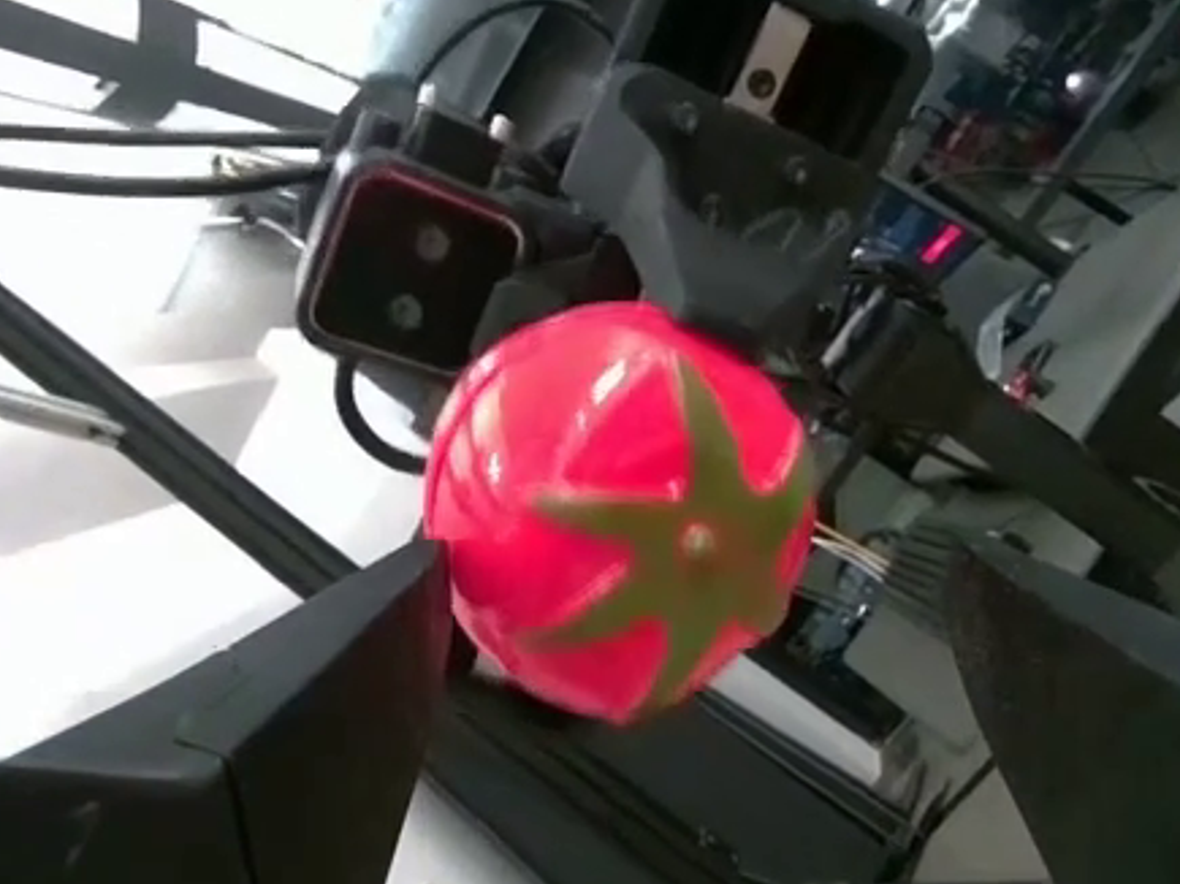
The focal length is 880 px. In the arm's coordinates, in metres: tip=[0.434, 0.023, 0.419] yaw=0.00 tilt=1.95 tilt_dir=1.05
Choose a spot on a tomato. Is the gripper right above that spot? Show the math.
Tomato: pixel (614, 508)
Spot straight below the gripper: (715, 576)
Error right in the image ≈ -0.003 m
Error up in the image ≈ -0.011 m (measured in the arm's xy plane; from this camera angle, the point appears above the landing spot)
Image right, in the arm's axes = (cos(yaw), sin(yaw)) = (cos(0.00), sin(0.00)) = (1.000, 0.000)
Image up, in the arm's axes = (-sin(yaw), cos(yaw)) = (0.000, 1.000)
Move = error right × image right + error up × image up = -0.003 × (1.000, 0.000) + (-0.011) × (0.000, 1.000) = (-0.003, -0.011) m
Target = tip + move = (0.434, 0.023) + (-0.003, -0.011) = (0.431, 0.012) m
Length of the move = √((-0.003)² + (-0.011)²) = 0.011 m
Lined up (within 0.02 m)? 0.011 < 0.02, so yes
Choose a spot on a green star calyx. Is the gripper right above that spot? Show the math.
Green star calyx: pixel (674, 535)
Spot straight below the gripper: (715, 576)
Error right in the image ≈ -0.001 m
Error up in the image ≈ -0.009 m (measured in the arm's xy plane; from this camera angle, the point appears above the landing spot)
Image right, in the arm's axes = (cos(yaw), sin(yaw)) = (cos(0.00), sin(0.00)) = (1.000, 0.000)
Image up, in the arm's axes = (-sin(yaw), cos(yaw)) = (0.000, 1.000)
Move = error right × image right + error up × image up = -0.001 × (1.000, 0.000) + (-0.009) × (0.000, 1.000) = (-0.001, -0.009) m
Target = tip + move = (0.434, 0.023) + (-0.001, -0.009) = (0.433, 0.014) m
Length of the move = √((-0.001)² + (-0.009)²) = 0.009 m
Lined up (within 0.02 m)? 0.009 < 0.02, so yes
